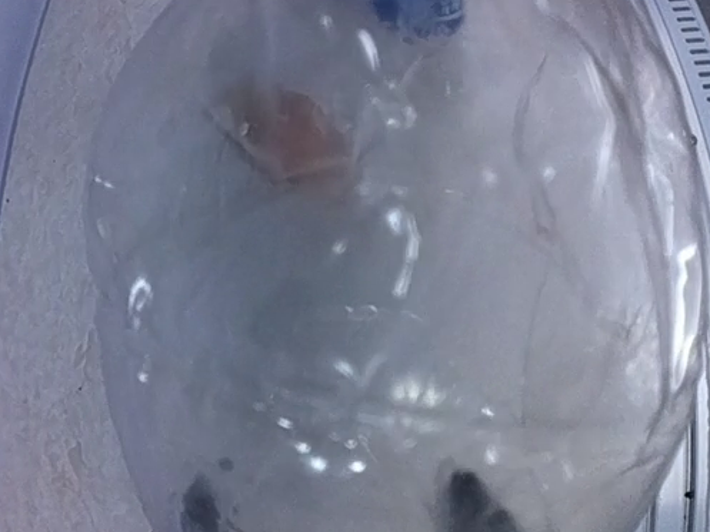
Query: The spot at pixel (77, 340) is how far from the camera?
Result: 47.6 centimeters
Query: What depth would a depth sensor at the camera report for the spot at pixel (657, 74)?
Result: 32.9 centimeters
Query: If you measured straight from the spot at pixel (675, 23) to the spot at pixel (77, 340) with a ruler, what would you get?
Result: 64.4 centimeters
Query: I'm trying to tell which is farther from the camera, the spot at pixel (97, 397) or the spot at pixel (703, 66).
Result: The spot at pixel (97, 397)
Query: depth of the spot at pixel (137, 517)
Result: 41.3 centimeters
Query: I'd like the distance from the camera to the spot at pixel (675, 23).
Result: 32.7 centimeters
